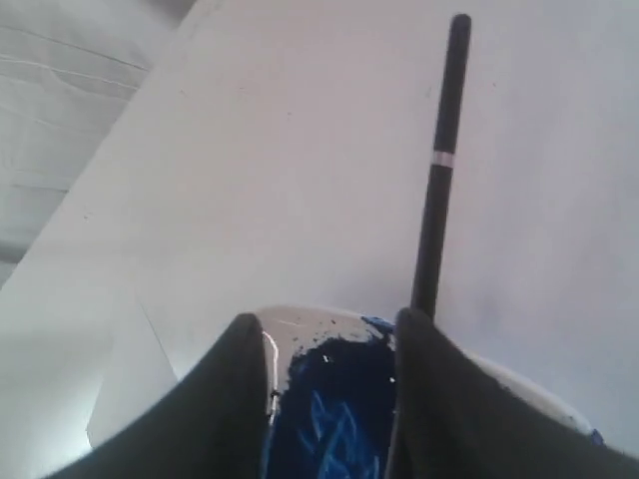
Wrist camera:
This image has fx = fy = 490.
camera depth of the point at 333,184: 31 centimetres.
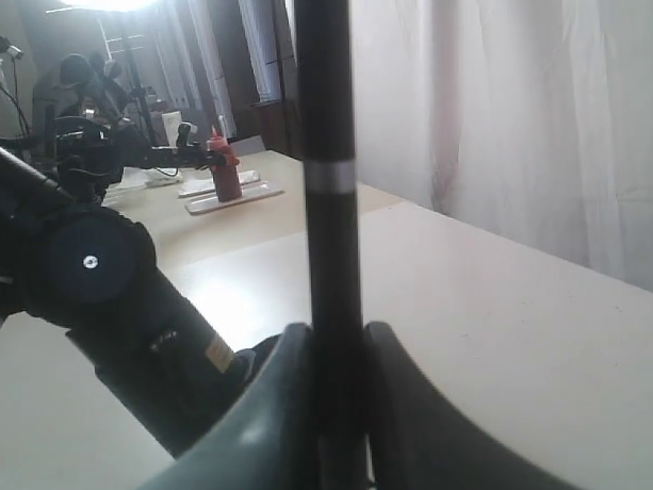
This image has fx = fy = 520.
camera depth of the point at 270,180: 172 centimetres.
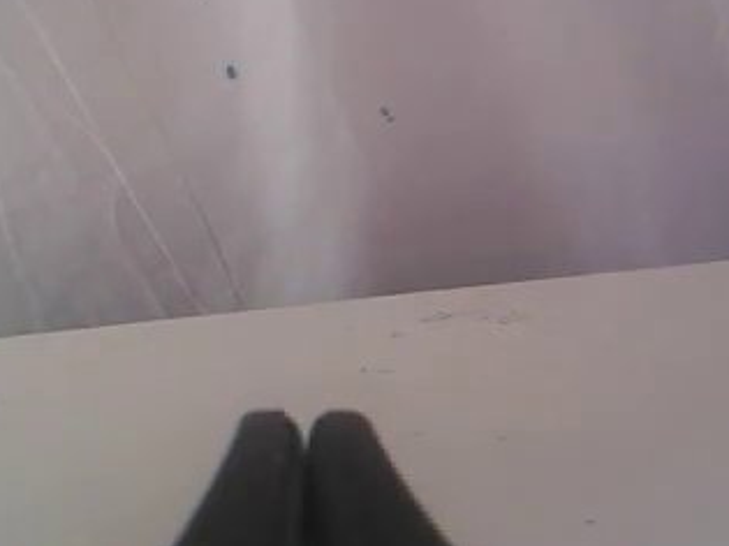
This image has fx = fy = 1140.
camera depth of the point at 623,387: 64 centimetres.
